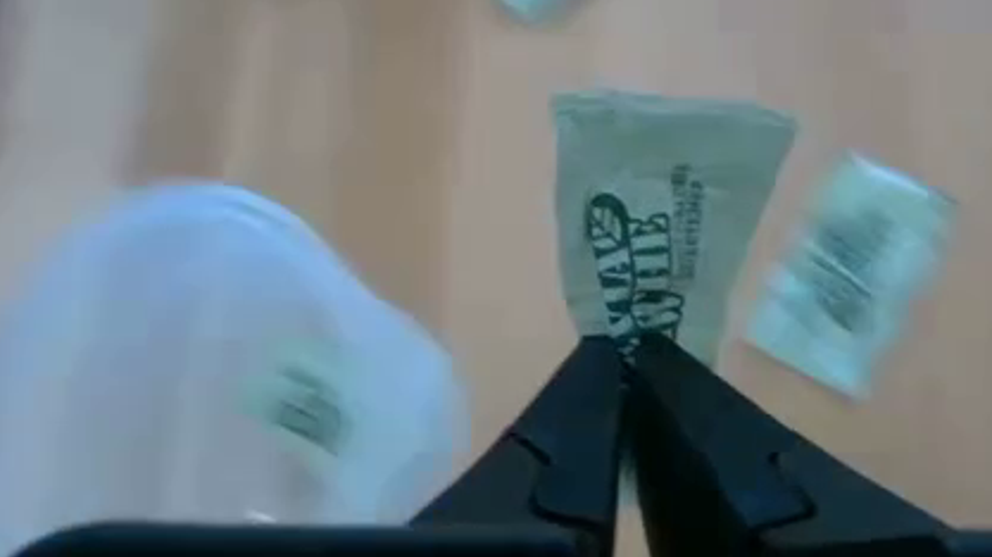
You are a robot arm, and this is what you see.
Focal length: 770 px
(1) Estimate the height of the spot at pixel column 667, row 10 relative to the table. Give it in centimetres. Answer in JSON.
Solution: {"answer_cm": 0.0}
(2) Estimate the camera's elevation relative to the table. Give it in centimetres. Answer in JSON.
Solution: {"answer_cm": 21.8}
